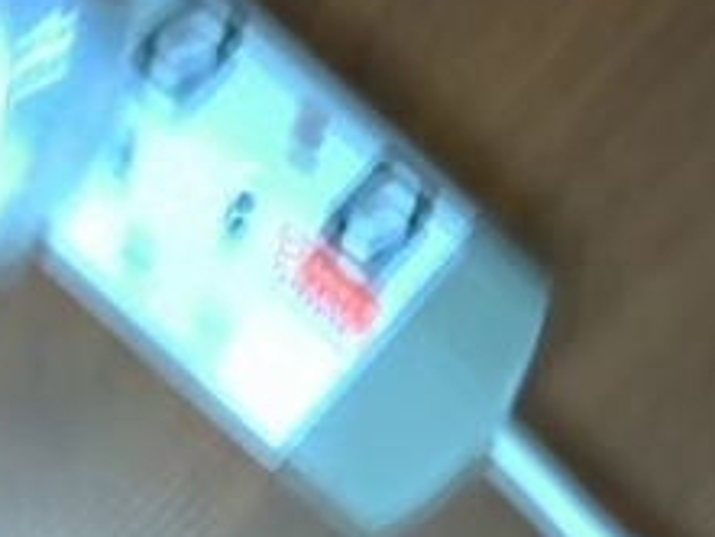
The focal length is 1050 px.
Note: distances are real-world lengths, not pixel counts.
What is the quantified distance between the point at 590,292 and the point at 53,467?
5.53 inches

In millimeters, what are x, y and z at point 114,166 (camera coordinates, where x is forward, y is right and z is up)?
(228, -51, 21)

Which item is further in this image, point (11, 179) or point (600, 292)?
point (600, 292)

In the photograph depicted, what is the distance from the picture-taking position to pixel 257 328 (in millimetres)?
228

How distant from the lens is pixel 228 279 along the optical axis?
228 millimetres

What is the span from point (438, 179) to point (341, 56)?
4.0 centimetres

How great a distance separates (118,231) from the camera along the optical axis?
0.231 meters

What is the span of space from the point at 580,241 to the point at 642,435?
0.047m

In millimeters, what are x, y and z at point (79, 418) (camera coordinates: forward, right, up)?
(264, -69, -38)

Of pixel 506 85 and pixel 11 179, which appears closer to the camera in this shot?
pixel 11 179

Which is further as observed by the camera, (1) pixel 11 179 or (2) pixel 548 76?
(2) pixel 548 76

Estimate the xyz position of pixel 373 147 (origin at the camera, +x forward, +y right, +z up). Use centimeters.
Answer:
(22.4, 0.4, 2.5)

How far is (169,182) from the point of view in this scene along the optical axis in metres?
0.227

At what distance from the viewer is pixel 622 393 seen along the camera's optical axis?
0.235m

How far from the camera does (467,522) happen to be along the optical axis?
24.6 centimetres

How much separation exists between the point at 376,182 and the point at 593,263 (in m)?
0.053

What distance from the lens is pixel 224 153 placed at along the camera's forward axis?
22.5cm

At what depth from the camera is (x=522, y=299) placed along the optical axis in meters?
0.222

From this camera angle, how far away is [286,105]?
224mm

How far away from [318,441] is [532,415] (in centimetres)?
5.0

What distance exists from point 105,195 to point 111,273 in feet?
0.056
